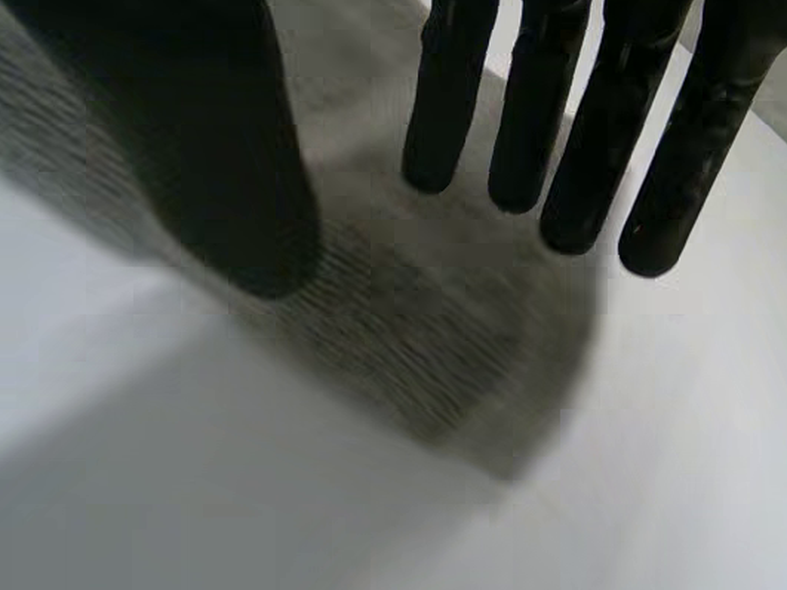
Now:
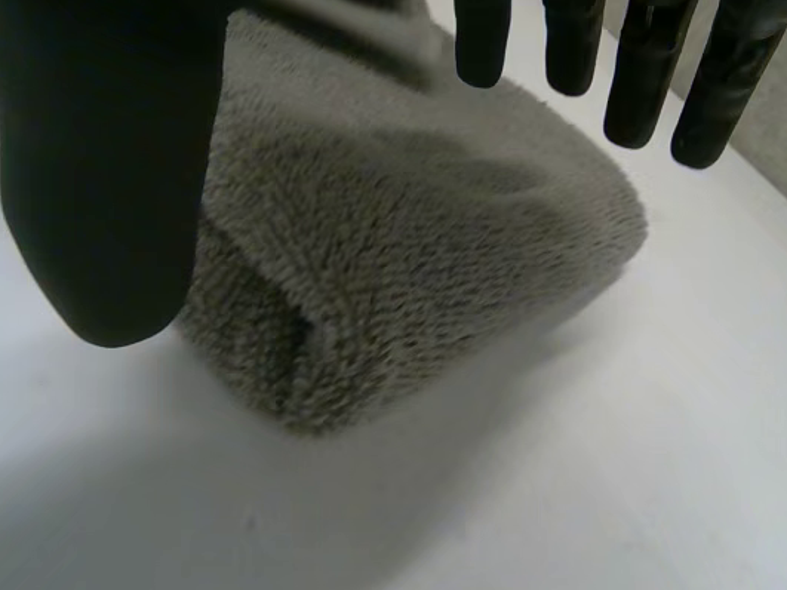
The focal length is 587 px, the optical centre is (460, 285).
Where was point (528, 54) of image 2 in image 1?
out of view
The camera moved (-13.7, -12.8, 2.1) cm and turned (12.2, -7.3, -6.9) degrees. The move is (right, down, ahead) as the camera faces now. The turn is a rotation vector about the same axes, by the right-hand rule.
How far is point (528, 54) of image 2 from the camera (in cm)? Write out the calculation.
Same point in image 1: out of view, so can't triangulate
Estimated depth ~ 46.1 cm
